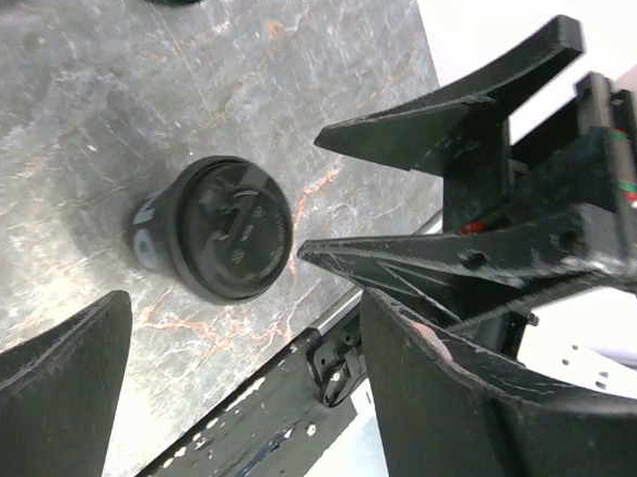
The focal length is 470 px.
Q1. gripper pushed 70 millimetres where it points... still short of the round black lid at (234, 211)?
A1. Yes

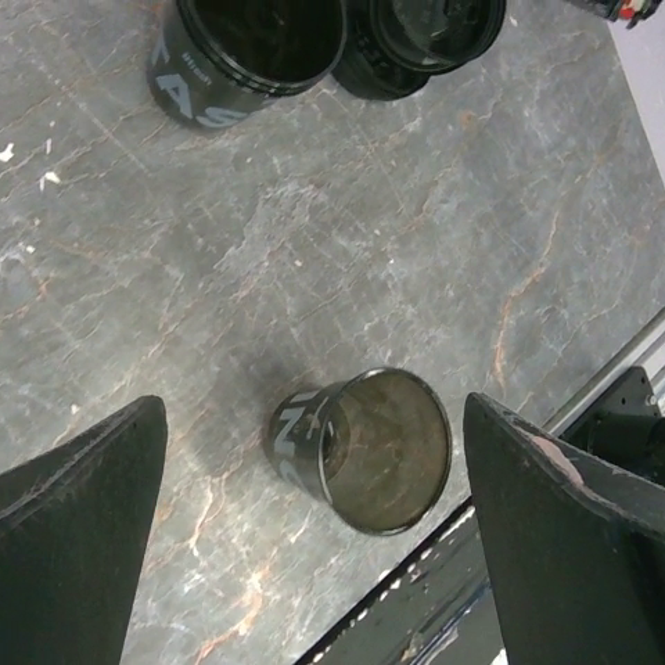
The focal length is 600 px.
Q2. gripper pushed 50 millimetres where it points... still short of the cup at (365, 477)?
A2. Yes

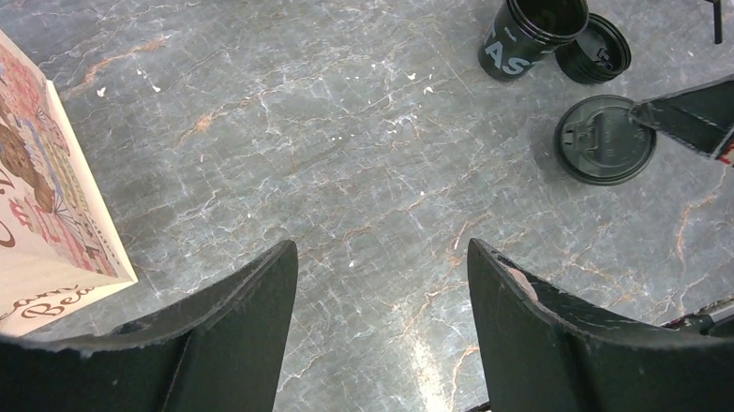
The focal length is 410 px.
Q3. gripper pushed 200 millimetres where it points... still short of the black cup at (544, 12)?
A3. Yes

